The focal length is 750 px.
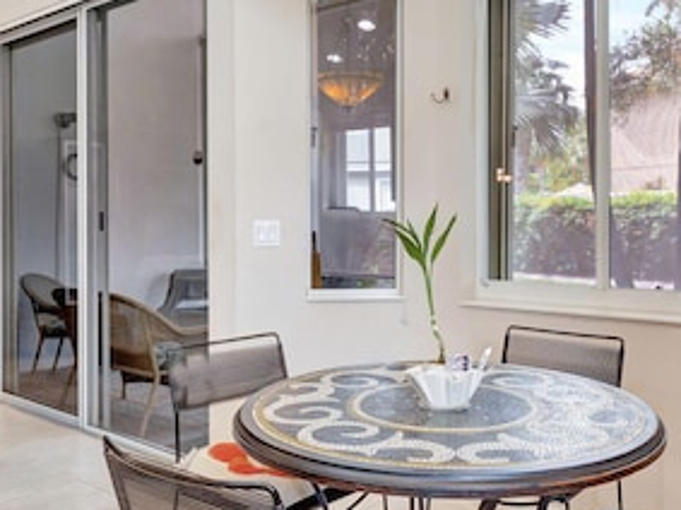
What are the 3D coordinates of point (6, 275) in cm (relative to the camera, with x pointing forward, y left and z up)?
(518, 222, -13)

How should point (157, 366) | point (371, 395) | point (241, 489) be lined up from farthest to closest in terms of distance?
point (157, 366) → point (371, 395) → point (241, 489)

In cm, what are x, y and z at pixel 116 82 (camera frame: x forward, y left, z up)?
(433, 127, 99)

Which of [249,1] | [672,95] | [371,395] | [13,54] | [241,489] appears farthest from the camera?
[13,54]

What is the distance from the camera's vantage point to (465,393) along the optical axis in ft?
6.08

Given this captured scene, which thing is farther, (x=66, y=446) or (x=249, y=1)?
(x=66, y=446)

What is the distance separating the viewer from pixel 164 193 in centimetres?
412

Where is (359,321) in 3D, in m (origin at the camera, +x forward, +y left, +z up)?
(3.53, -0.10, -0.31)

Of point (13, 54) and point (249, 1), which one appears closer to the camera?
point (249, 1)

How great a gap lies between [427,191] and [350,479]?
83.1 inches

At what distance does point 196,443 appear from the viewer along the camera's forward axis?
3.97 m

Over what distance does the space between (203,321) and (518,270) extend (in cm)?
161

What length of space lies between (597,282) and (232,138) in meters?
1.75

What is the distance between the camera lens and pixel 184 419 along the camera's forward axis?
13.3ft

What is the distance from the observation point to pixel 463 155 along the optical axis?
10.9 ft

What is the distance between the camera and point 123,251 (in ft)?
14.2

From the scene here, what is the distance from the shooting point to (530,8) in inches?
126

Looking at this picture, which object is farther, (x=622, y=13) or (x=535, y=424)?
(x=622, y=13)

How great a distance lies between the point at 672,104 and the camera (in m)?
2.80

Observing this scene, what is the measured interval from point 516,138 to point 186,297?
6.21ft

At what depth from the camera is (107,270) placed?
4.40 m

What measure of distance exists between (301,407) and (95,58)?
3.22 meters

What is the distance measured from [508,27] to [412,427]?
2.20 meters
